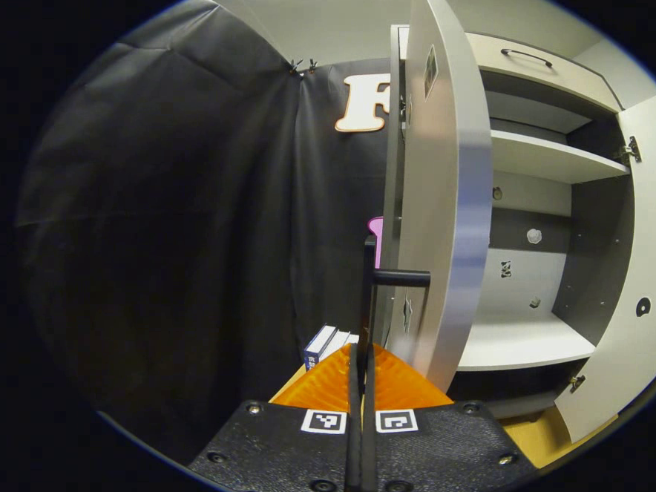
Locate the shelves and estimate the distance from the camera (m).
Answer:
(541, 157), 0.273 m

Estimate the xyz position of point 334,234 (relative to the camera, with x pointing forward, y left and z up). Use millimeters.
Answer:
(778, -20, 44)

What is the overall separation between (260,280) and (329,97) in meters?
0.768

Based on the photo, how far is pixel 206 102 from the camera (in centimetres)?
38.1

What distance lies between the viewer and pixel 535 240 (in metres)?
0.449

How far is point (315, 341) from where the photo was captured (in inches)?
21.26

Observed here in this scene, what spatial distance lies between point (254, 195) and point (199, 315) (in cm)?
39.5

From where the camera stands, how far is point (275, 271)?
771 millimetres

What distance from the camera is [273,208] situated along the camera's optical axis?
28.87 inches

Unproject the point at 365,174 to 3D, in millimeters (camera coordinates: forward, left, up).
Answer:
(709, -113, 255)

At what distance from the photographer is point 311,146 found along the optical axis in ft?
2.532

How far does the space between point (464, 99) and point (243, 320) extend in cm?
73.6

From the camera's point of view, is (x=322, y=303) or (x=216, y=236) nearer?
(x=216, y=236)

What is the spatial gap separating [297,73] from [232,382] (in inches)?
50.31

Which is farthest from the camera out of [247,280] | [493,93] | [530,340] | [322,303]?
[322,303]

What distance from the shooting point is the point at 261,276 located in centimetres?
71.5

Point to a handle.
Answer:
[526, 53]

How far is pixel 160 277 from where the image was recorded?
0.385m

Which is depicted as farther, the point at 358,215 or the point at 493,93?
the point at 358,215
